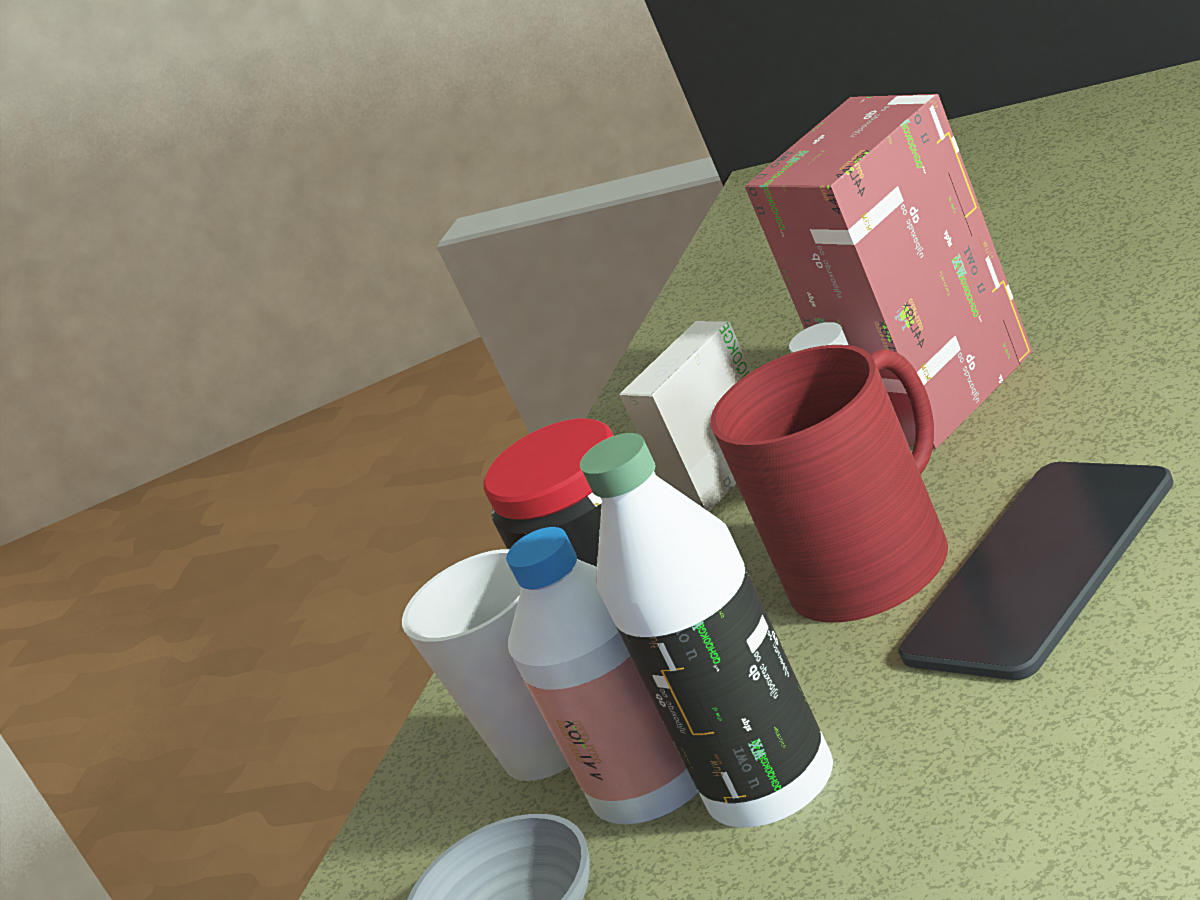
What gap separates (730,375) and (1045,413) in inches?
7.16

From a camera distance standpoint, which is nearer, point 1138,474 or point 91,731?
point 1138,474

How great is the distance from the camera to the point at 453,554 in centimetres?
317.4

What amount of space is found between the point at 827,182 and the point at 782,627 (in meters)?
0.234

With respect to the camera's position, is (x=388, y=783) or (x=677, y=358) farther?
(x=677, y=358)

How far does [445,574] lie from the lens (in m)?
1.130

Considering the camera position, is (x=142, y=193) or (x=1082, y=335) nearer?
(x=1082, y=335)

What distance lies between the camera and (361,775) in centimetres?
277.9

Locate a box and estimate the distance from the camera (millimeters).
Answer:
(686, 408), 1262 millimeters

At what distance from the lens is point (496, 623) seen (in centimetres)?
107.0

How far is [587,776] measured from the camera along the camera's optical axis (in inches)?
41.56

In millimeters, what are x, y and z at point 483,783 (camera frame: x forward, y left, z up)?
(1141, 60, -170)

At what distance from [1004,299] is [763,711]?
14.56 inches

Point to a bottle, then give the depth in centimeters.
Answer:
[590,686], 102.1 centimeters

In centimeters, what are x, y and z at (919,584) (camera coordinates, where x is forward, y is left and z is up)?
(112.7, -16.1, -6.8)

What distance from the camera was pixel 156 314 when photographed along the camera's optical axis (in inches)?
146.54

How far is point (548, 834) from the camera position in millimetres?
1045

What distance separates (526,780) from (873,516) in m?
0.220

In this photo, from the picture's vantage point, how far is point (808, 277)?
122.2cm
